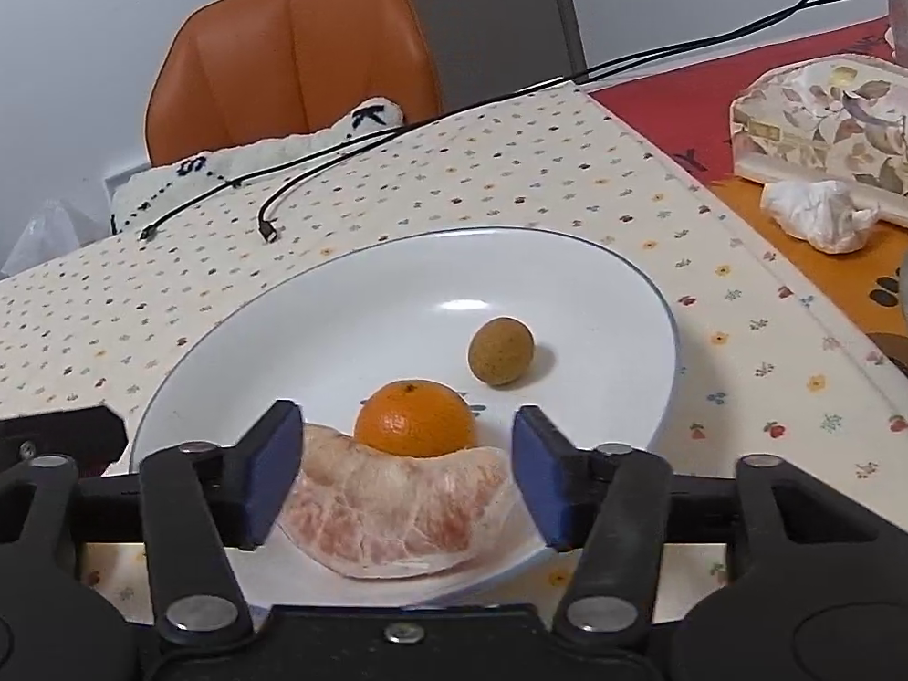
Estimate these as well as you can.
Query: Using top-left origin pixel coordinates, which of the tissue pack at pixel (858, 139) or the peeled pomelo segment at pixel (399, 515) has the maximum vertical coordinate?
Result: the peeled pomelo segment
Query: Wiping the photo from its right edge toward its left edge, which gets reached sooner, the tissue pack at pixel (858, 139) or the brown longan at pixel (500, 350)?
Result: the tissue pack
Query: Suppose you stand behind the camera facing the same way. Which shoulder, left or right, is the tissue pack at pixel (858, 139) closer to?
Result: right
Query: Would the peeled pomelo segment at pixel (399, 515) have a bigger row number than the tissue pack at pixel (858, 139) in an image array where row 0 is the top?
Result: yes
